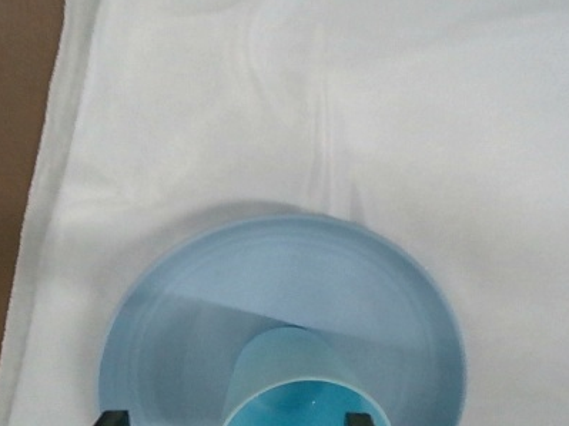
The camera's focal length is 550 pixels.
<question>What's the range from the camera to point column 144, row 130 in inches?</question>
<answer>11 inches</answer>
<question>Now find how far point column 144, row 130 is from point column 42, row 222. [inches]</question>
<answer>3 inches</answer>
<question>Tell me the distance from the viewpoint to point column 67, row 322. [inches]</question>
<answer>11 inches</answer>
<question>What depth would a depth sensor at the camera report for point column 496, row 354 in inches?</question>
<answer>12 inches</answer>
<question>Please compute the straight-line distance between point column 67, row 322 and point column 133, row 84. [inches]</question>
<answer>5 inches</answer>
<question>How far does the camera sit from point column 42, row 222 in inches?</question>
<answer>11 inches</answer>
